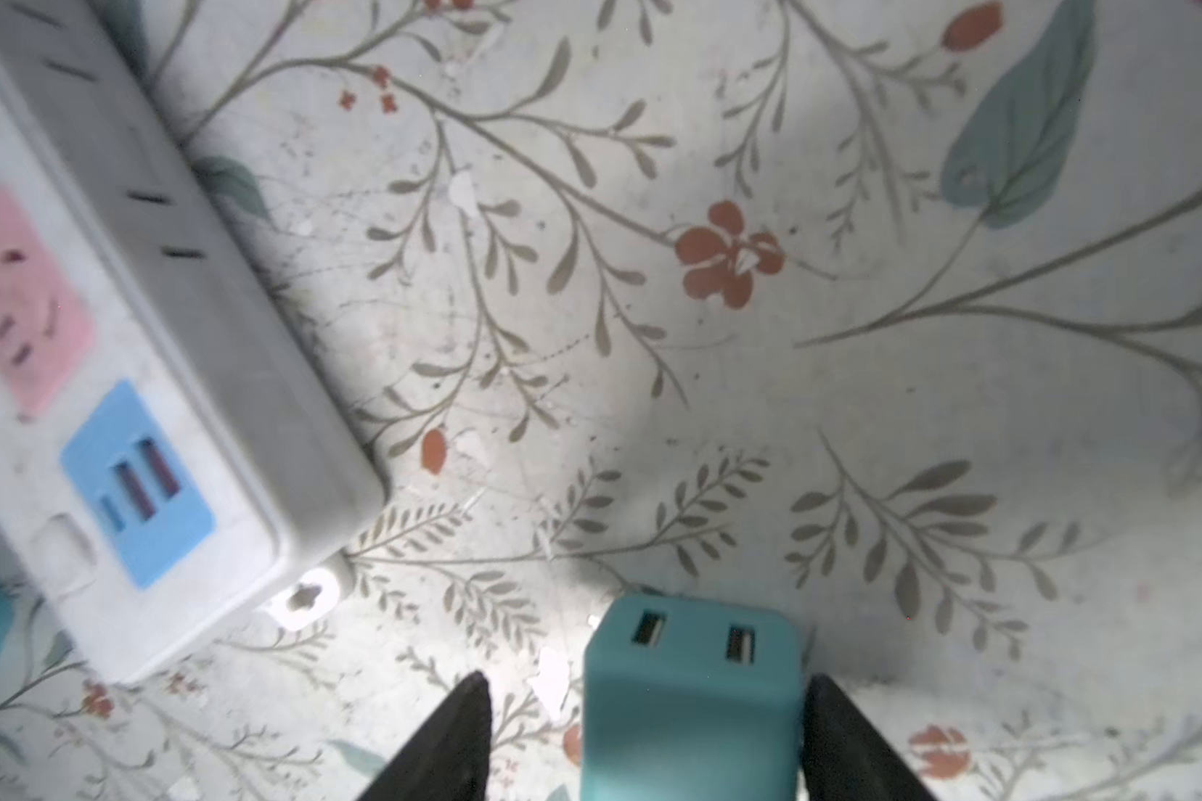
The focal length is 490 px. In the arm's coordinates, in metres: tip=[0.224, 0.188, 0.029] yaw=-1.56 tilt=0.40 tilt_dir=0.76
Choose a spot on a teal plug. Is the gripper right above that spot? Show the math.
Teal plug: at (688, 723)
Spot straight below the gripper: (641, 701)
Offset right in the image ≈ 0.010 m
Offset up in the image ≈ 0.003 m
Image right, in the arm's axes = (cos(yaw), sin(yaw)) = (cos(-1.56), sin(-1.56)) = (0.011, -1.000)
Image up, in the arm's axes = (-sin(yaw), cos(yaw)) = (1.000, 0.011)
Move = offset right × image right + offset up × image up = 0.010 × (0.011, -1.000) + 0.003 × (1.000, 0.011) = (0.003, -0.010) m
New position = tip + move = (0.224, 0.188) + (0.003, -0.010) = (0.227, 0.178) m
Length of the move = √(0.003² + (-0.010)²) = 0.010 m
Lined up (within 0.02 m)? 0.010 < 0.02, so yes
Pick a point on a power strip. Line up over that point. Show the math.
Power strip: at (225, 420)
Spot straight below the gripper: (641, 701)
Offset right in the image ≈ -0.082 m
Offset up in the image ≈ 0.050 m
Image right, in the arm's axes = (cos(yaw), sin(yaw)) = (cos(-1.56), sin(-1.56)) = (0.011, -1.000)
Image up, in the arm's axes = (-sin(yaw), cos(yaw)) = (1.000, 0.011)
Move = offset right × image right + offset up × image up = -0.082 × (0.011, -1.000) + 0.050 × (1.000, 0.011) = (0.049, 0.083) m
New position = tip + move = (0.224, 0.188) + (0.049, 0.083) = (0.273, 0.271) m
Length of the move = √(0.049² + 0.083²) = 0.096 m
Lined up to begin with (within 0.02 m)? 0.096 ≥ 0.02, so no
